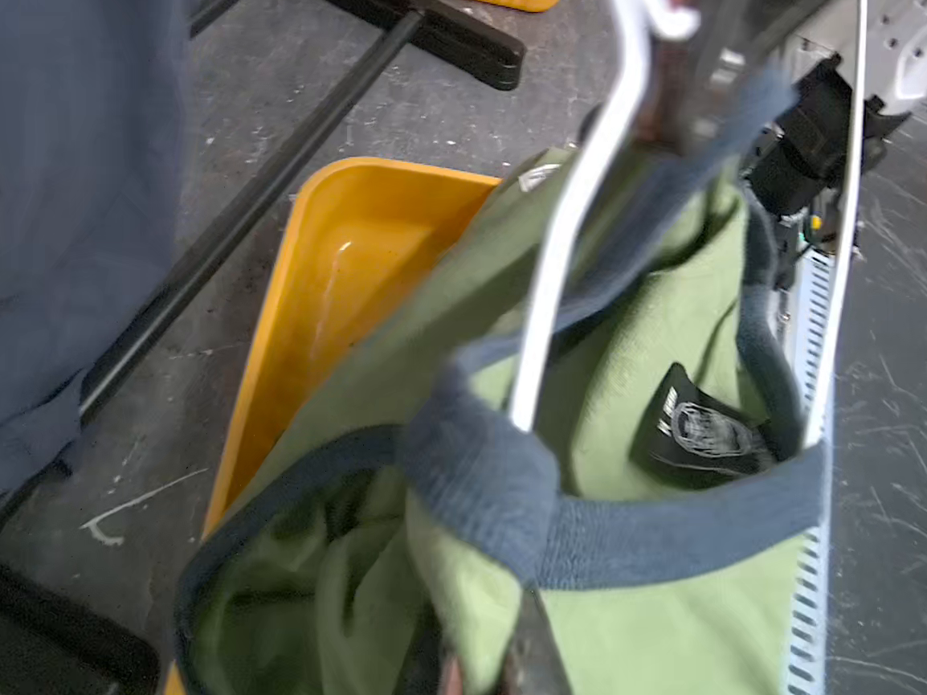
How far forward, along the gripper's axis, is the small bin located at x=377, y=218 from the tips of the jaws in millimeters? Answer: 350
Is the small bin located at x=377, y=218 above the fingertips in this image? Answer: yes
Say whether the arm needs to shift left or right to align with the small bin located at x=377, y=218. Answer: left
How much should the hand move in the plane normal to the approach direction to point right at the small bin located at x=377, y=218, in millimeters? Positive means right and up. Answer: (-82, -58)
